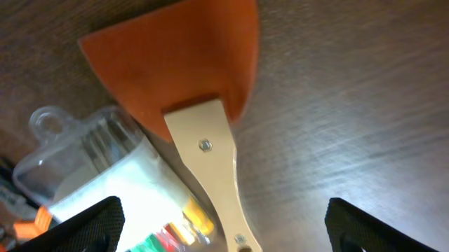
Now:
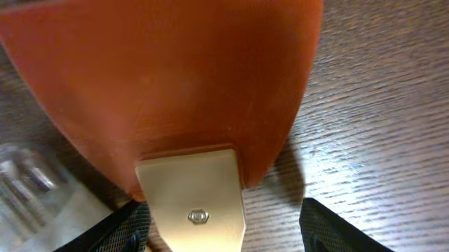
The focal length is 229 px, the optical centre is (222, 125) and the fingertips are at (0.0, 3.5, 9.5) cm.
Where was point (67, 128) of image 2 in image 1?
[121, 96]
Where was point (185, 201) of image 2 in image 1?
[195, 135]
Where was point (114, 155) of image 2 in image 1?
[151, 112]
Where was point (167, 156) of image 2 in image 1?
[181, 108]
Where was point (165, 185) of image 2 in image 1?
[180, 125]
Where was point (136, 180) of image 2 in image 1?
[166, 128]
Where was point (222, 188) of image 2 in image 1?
[216, 124]
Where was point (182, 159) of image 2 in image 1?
[188, 107]
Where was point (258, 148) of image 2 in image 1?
[234, 95]
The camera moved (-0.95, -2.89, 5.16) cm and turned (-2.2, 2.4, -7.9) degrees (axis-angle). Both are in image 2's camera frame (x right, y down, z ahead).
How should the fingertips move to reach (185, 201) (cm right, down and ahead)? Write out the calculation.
Match in image 1: (195, 135)
Lens distortion: small
Corrected for the turn = (195, 135) rotated by (2.2, -2.4, 7.9) degrees = (185, 122)
Shift in y = 122 − 201 = -79 px
Pixels from centre = 122 − 125 = -3 px
Depth = (focal length × move down − pixels from centre × move ahead) ÷ shift = (229 × (-2.89) − (-3) × 5.16) ÷ (-79) = (-661.81 − (-15.48)) ÷ (-79) = -646.33 ÷ (-79) = 8.2 cm
Right of the camera = (x − centre x) × depth ÷ focal length = (185 − 222) × 8.2 ÷ 229 = -1.3 cm
Down from the camera = (y − centre y) × depth ÷ focal length = (201 − 125) × 8.2 ÷ 229 = 2.7 cm
From the fingertips = (right, down, depth) − fingertips = (-1.3, 2.7, 8.2) − (0.0, 3.5, 9.5) = (-1.3, -0.8, -1.3) cm
Between the fingers? maybe
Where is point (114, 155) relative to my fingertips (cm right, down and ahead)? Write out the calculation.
Match in image 1: (151, 112)
Lens distortion: small
Corrected for the turn = (151, 112) rotated by (2.2, -2.4, 7.9) degrees = (143, 92)
Shift in y = 92 − 155 = -63 px
Pixels from centre = 92 − 125 = -33 px
Depth = (focal length × move down − pixels from centre × move ahead) ÷ shift = (229 × (-2.89) − (-33) × 5.16) ÷ (-63) = (-661.81 − (-170.28)) ÷ (-63) = -491.53 ÷ (-63) = 7.8 cm
Right of the camera = (x − centre x) × depth ÷ focal length = (114 − 222) × 7.8 ÷ 229 = -3.7 cm
Down from the camera = (y − centre y) × depth ÷ focal length = (155 − 125) × 7.8 ÷ 229 = 1.0 cm
From the fingertips = (right, down, depth) − fingertips = (-3.7, 1.0, 7.8) − (0.0, 3.5, 9.5) = (-3.7, -2.5, -1.7) cm
Between the fingers? no
